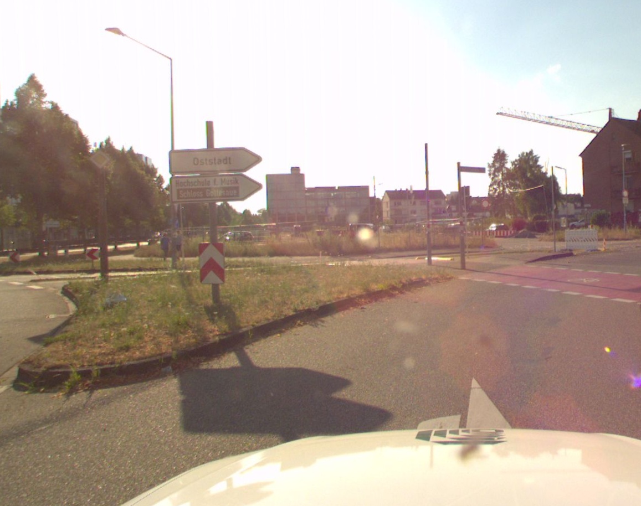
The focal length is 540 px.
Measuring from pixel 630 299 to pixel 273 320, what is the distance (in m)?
6.34

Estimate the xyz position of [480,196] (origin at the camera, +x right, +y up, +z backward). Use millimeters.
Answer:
(10444, 3595, -33359)

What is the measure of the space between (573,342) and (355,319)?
12.1 ft

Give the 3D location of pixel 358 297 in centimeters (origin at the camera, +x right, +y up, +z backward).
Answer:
(87, -87, -1099)

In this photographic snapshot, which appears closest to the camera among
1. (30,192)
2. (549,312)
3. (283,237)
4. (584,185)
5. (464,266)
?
(549,312)

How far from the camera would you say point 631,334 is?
6347mm

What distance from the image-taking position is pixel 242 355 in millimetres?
7005

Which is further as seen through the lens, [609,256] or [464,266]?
[609,256]

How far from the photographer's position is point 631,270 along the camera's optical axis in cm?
1404

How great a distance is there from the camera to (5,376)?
7.07 m

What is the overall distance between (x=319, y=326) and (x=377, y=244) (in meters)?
22.8

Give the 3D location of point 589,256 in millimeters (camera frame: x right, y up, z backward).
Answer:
(10517, -191, -19260)

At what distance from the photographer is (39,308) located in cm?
1369

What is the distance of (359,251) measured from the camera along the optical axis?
30102mm

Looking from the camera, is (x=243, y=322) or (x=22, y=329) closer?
(x=243, y=322)

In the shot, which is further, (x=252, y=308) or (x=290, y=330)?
(x=252, y=308)

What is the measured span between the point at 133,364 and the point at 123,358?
0.54 ft

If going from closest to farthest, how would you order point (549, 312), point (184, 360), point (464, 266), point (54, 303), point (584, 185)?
point (184, 360) < point (549, 312) < point (54, 303) < point (464, 266) < point (584, 185)

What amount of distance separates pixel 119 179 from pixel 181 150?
206ft

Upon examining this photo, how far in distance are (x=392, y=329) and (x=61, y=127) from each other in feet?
156

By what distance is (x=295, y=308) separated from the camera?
31.1 feet

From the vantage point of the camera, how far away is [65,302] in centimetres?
1463

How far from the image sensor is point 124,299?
37.0ft
